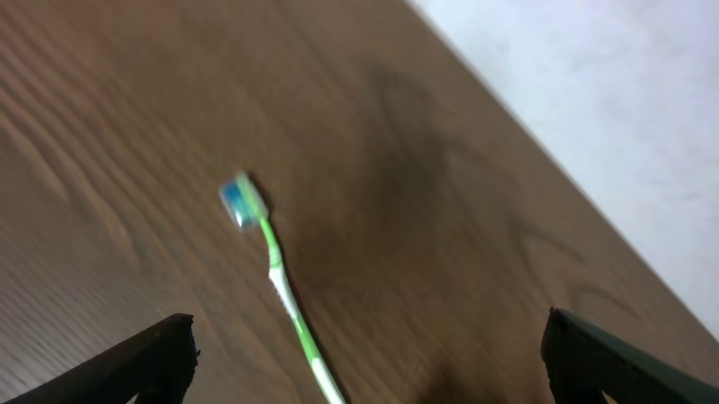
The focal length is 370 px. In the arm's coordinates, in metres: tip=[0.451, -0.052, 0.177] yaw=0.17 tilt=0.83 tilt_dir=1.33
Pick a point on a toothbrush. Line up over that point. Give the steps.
Toothbrush: at (245, 207)
Where the gripper would land: (258, 318)
Gap right in the image ≈ -0.017 m
Gap up in the image ≈ 0.077 m
Image right, in the arm's axes = (cos(yaw), sin(yaw)) = (cos(0.17), sin(0.17)) = (0.986, 0.169)
Image up, in the arm's axes = (-sin(yaw), cos(yaw)) = (-0.169, 0.986)
Move = gap right * image right + gap up * image up = -0.017 * (0.986, 0.169) + 0.077 * (-0.169, 0.986) = (-0.030, 0.073) m
New position = tip + move = (0.451, -0.052) + (-0.030, 0.073) = (0.421, 0.021) m
Distance to move = sqrt((-0.030)^2 + 0.073^2) = 0.079 m
Lined up before moving (within 0.02 m)? 0.079 >= 0.02, so no
